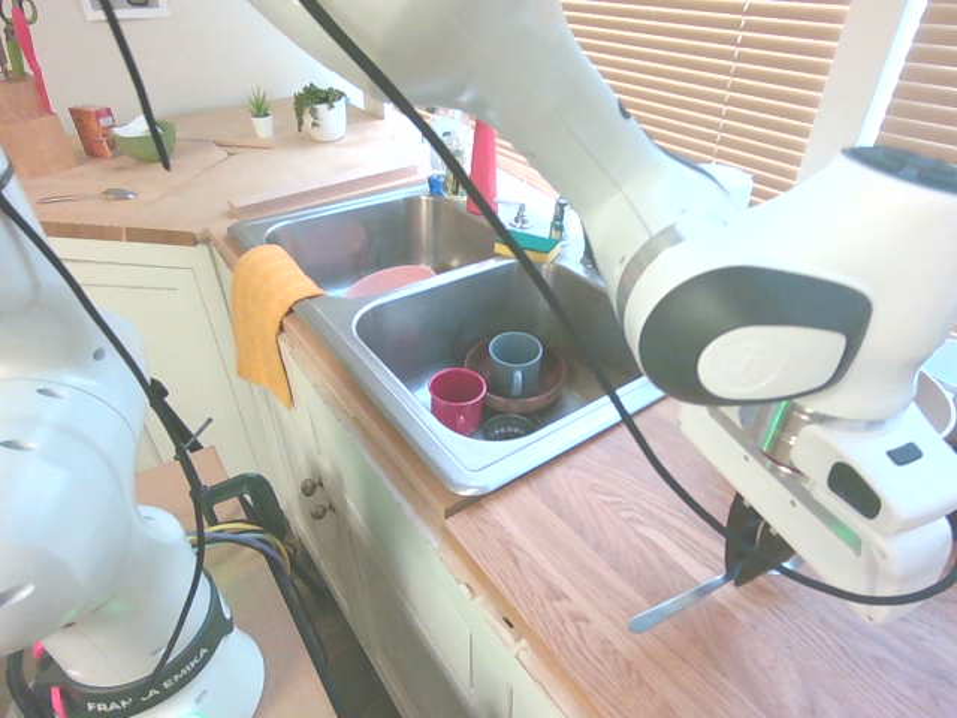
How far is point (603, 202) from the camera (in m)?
0.368
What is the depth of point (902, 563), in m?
0.322
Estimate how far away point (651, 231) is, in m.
0.328
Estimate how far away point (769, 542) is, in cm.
43.5
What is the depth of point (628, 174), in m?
0.358
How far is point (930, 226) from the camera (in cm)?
26.2
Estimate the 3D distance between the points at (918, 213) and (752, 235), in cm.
6.7
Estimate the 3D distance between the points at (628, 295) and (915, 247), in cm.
13.0
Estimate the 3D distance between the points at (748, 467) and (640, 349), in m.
0.187
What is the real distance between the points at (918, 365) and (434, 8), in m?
0.298
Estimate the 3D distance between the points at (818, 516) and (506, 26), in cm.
34.5
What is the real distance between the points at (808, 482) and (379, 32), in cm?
35.8
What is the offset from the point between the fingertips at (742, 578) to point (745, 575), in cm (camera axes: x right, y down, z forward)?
-0.7, -1.1, -2.2
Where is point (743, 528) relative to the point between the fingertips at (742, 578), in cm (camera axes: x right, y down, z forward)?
-1.4, -5.1, -3.4
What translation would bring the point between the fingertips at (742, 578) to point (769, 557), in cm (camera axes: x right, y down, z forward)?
-0.4, -3.6, -5.4
